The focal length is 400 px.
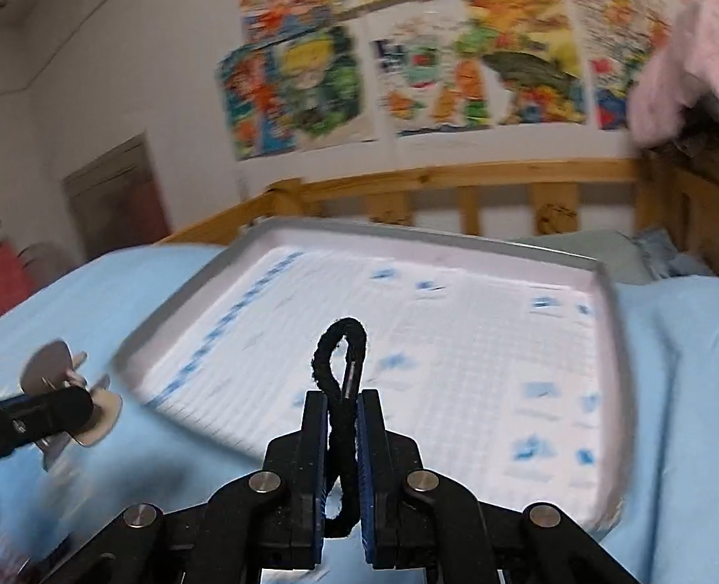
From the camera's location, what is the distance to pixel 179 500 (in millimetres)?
218

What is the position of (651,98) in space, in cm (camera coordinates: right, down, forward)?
(58.7, -38.5, 57.7)

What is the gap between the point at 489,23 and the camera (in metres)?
0.793

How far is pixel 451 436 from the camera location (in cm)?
22.7

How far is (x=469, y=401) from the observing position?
0.813 feet

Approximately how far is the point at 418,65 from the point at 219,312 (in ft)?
2.857

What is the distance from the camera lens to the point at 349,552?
0.180 meters

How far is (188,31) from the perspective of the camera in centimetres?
110.4

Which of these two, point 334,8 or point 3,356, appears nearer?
point 3,356

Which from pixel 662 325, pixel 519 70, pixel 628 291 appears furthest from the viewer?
pixel 519 70

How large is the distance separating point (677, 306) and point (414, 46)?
0.917 metres

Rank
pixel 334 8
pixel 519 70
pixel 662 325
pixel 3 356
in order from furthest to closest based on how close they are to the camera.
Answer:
pixel 334 8 > pixel 519 70 > pixel 3 356 > pixel 662 325

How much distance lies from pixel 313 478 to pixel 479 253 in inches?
12.14

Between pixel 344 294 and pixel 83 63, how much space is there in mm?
1976

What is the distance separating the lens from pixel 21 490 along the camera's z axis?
8.04 inches

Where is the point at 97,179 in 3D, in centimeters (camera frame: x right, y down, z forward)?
(-128.8, -57.0, 164.4)

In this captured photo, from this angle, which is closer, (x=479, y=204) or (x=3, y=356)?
(x=3, y=356)

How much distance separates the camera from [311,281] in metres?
0.375

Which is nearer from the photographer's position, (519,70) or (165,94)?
(519,70)

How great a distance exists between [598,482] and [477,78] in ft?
3.127

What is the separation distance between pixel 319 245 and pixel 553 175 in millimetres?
714

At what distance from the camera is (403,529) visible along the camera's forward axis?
0.224 ft

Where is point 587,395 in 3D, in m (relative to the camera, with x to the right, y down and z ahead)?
(0.156, 0.069, 0.237)
